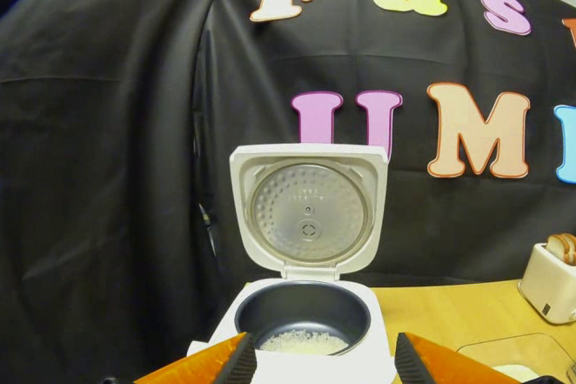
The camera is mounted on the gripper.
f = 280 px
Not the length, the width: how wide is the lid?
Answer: 8.6 inches
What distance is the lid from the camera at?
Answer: 15.4 inches
